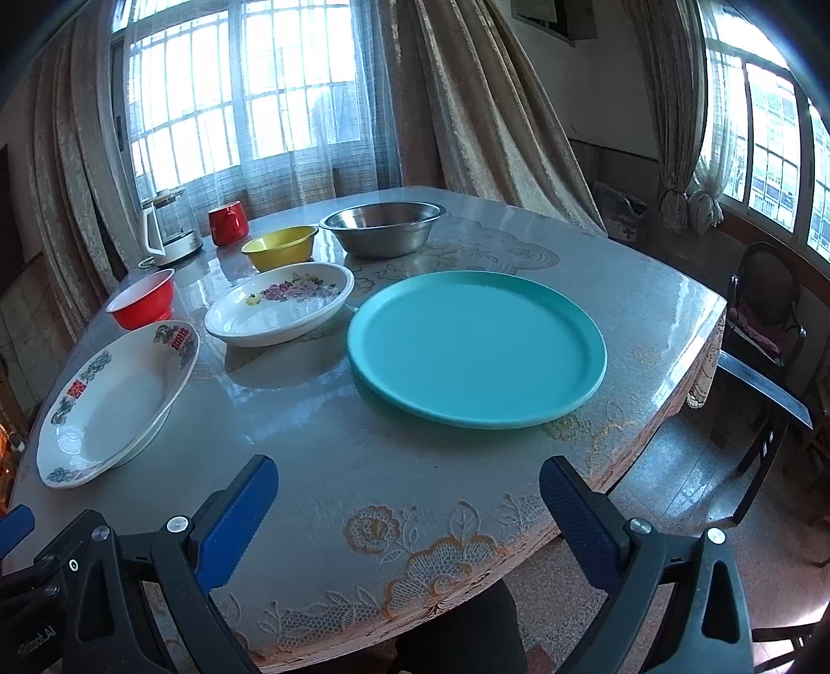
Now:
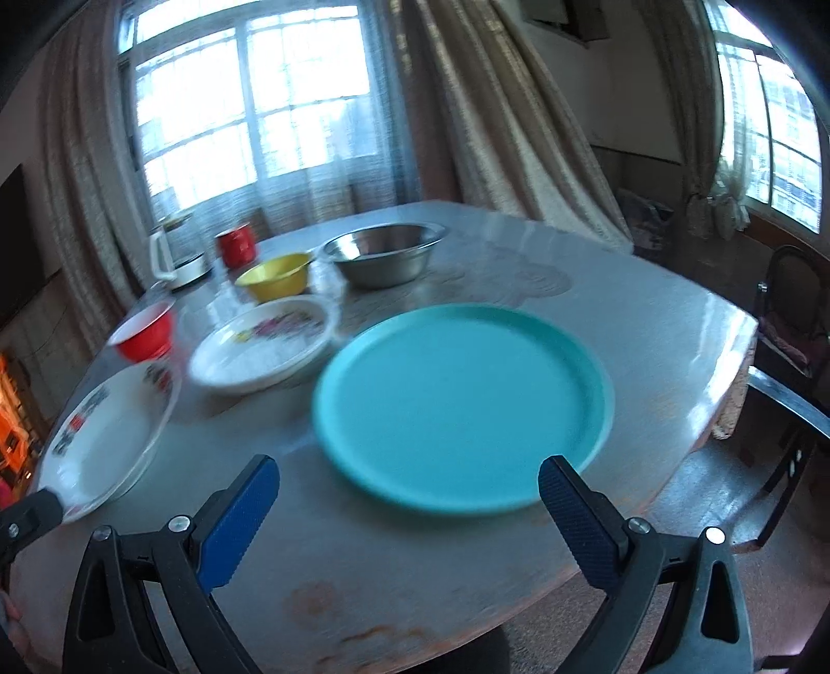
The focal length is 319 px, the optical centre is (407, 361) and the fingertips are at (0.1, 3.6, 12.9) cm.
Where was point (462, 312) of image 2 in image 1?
[471, 277]
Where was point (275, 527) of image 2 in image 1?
[312, 467]
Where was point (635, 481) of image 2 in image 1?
[632, 409]
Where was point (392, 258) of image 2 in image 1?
[396, 230]
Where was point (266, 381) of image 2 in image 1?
[287, 334]
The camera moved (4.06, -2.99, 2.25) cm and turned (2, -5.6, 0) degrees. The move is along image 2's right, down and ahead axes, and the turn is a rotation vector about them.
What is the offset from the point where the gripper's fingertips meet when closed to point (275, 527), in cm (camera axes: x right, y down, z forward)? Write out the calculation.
Same point in image 1: (312, 467)
Lens distortion: too large to triangulate
Estimated depth: about 14.8 cm
Right of the camera: about -7.3 cm
Down from the camera: about 9.2 cm
Offset = (right, down, depth) - fingertips = (-7.3, 9.2, 14.8) - (0.1, 3.6, 12.9) = (-7.4, 5.6, 1.9) cm
Would the fingertips close on that exact spot? no
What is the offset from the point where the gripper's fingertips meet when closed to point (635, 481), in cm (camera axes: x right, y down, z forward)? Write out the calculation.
Same point in image 1: (632, 409)
Lens distortion: too large to triangulate
Estimated depth: about 13.9 cm
Right of the camera: about 13.0 cm
Down from the camera: about 6.9 cm
Offset = (right, down, depth) - fingertips = (13.0, 6.9, 13.9) - (0.1, 3.6, 12.9) = (12.9, 3.3, 1.0) cm
Would the fingertips close on that exact spot? no
